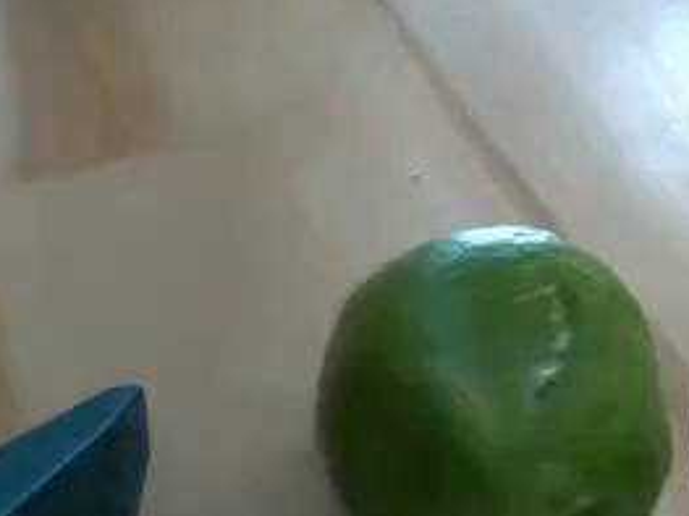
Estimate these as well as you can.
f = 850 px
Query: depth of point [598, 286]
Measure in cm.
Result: It's roughly 11.1 cm from the lens.
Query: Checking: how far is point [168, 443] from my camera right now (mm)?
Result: Its depth is about 130 mm.
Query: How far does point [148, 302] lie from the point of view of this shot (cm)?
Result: Roughly 14.3 cm.
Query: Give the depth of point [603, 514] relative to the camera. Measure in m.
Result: 0.104 m, roughly.
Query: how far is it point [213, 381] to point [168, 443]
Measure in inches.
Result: It comes to 0.5 in.
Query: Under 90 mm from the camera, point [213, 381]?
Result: No.
